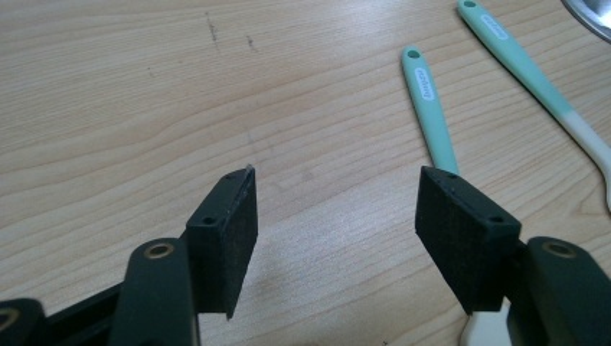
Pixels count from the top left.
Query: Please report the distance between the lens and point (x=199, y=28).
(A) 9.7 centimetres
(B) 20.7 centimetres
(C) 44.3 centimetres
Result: (B) 20.7 centimetres
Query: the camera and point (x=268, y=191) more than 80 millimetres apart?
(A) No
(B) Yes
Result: (B) Yes
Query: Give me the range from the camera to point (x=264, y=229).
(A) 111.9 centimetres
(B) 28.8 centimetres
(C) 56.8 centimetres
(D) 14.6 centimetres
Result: (D) 14.6 centimetres
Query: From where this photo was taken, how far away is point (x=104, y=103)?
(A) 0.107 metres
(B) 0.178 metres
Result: (B) 0.178 metres
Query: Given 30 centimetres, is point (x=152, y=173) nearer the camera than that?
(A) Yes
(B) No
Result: (A) Yes
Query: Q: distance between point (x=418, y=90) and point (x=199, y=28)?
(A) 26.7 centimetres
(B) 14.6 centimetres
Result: (B) 14.6 centimetres
